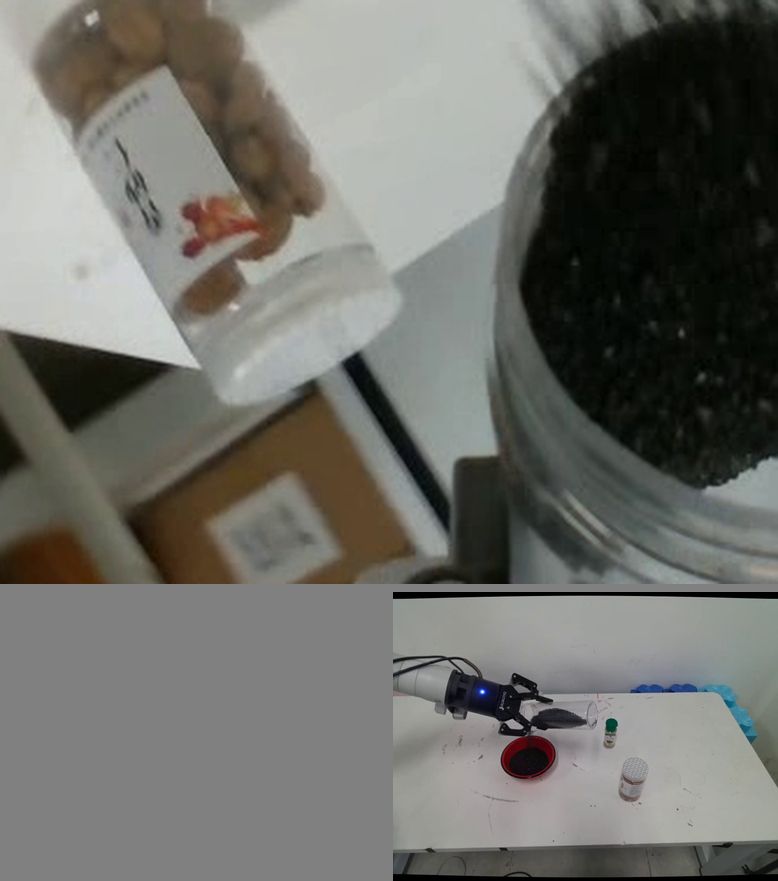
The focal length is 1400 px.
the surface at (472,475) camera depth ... 17.8 cm.
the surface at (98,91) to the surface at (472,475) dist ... 27.7 cm.
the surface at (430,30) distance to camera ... 57.5 cm.
